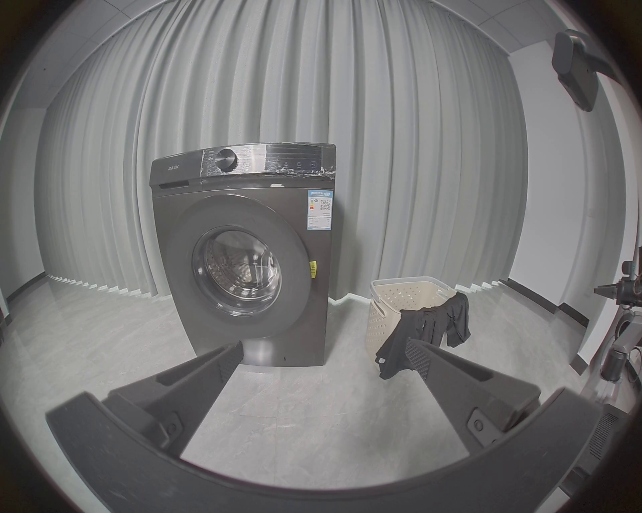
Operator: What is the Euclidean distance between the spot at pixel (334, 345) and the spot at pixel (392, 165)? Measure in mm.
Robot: 1094 mm
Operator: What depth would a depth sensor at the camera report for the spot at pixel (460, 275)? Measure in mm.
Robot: 1332 mm
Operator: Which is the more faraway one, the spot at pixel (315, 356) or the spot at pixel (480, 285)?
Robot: the spot at pixel (480, 285)
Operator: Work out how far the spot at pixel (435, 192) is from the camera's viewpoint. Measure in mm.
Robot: 1005 mm
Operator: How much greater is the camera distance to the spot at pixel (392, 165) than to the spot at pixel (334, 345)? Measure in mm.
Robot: 135 mm
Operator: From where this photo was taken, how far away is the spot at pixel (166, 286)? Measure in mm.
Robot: 1042 mm
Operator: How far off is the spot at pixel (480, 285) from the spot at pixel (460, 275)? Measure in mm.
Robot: 320 mm
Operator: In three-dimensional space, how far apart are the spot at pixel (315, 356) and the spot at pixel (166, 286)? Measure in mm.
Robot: 1227 mm
